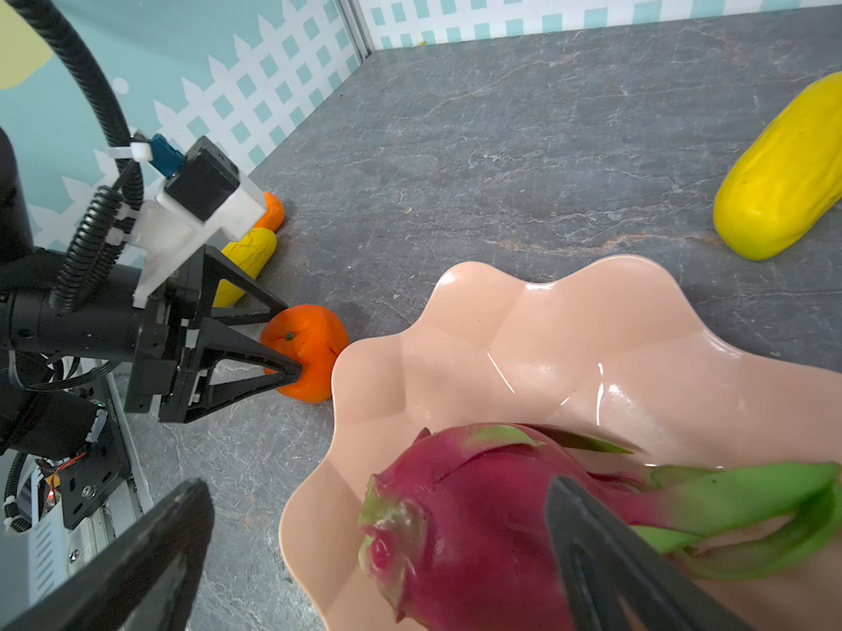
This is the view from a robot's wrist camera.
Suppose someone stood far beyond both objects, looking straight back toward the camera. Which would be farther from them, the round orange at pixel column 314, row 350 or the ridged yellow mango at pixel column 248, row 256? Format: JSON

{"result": "the round orange"}

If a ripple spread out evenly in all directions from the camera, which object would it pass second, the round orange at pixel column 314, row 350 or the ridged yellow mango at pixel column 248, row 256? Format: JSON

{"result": "the ridged yellow mango"}

